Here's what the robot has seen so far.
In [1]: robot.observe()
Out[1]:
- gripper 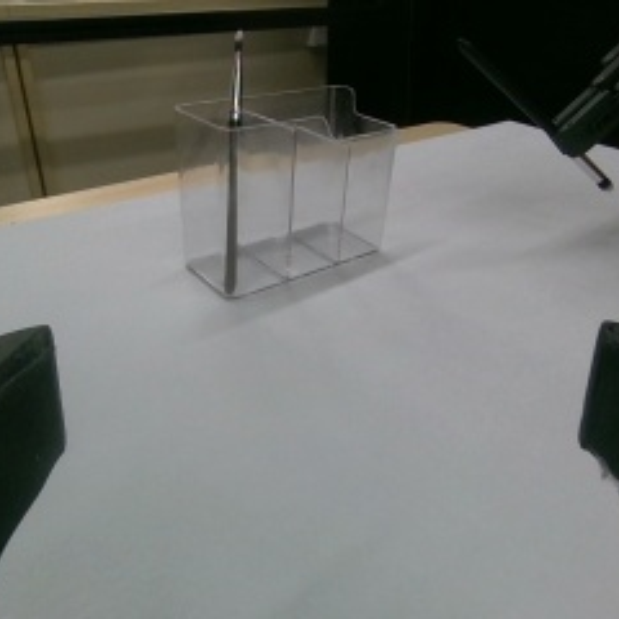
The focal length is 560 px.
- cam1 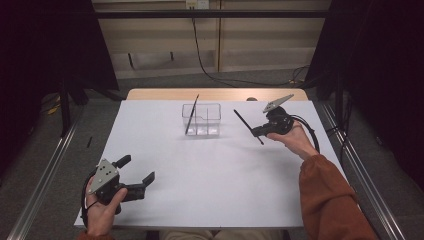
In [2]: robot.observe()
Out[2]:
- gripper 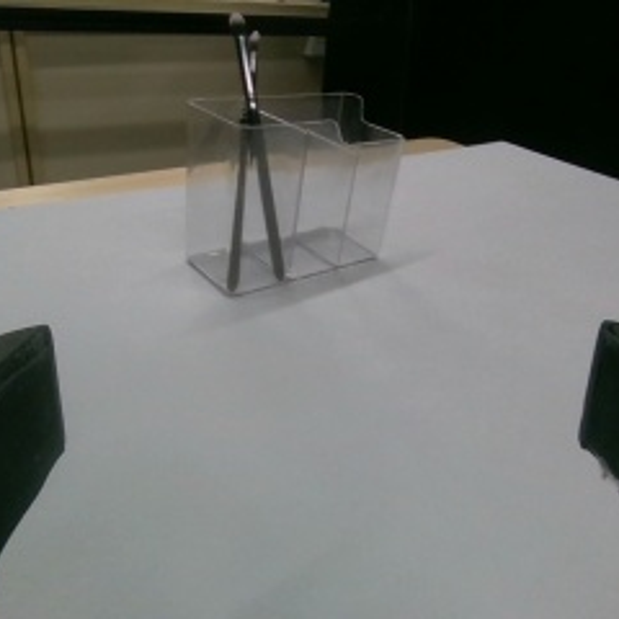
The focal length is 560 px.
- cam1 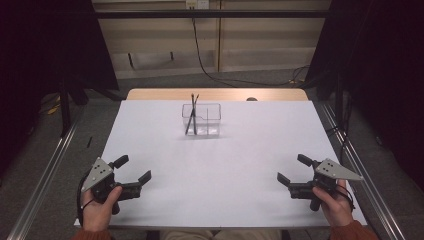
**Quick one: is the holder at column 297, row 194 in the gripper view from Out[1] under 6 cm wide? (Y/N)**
N

